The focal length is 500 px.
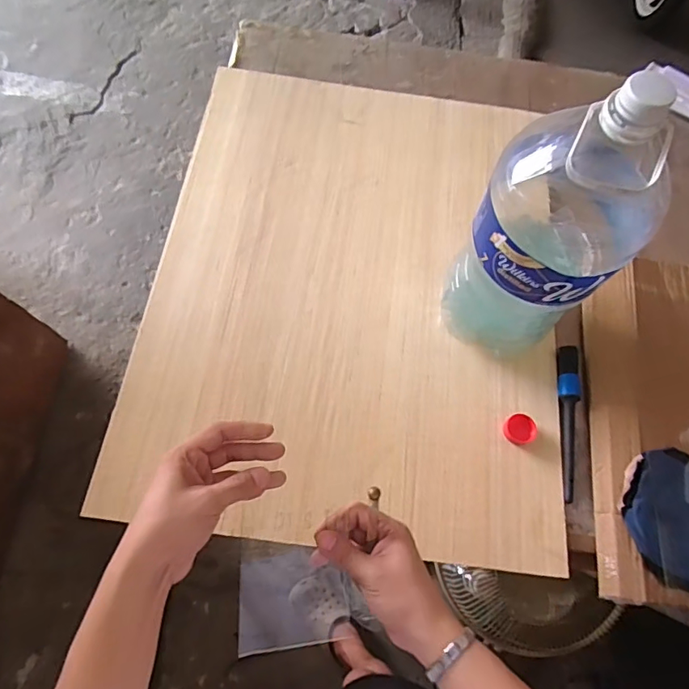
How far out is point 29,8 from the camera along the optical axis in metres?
2.018

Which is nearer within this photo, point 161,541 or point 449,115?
point 161,541

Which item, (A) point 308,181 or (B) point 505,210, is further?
(A) point 308,181

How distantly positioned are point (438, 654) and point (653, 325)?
56.9cm

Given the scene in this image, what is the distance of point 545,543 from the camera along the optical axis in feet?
2.064

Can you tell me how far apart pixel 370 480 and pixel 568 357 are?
339mm

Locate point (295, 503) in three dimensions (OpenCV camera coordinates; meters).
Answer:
(-0.062, 0.201, 0.633)

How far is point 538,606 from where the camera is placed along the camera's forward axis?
0.948m

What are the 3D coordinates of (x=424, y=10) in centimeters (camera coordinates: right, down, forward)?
(35.2, -146.4, 218.5)

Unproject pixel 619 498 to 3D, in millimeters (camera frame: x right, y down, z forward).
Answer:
(350, 196, 634)

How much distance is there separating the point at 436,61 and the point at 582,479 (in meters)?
0.801

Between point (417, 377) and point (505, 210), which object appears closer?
point (505, 210)

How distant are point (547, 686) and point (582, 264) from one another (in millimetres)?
1123

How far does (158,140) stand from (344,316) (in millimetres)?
1456

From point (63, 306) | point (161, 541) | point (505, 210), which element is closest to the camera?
point (161, 541)

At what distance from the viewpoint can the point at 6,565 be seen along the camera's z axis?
1207mm

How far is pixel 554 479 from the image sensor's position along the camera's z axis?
0.662 m

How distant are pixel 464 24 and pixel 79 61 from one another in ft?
5.238

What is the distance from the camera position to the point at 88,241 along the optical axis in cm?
160.7

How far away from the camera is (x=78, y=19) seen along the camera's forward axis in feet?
6.559

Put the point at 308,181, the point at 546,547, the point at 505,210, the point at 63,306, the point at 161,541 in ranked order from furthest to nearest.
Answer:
the point at 63,306 > the point at 308,181 > the point at 546,547 > the point at 505,210 > the point at 161,541

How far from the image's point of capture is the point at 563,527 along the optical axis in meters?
0.639

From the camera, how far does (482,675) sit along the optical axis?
39.1 cm
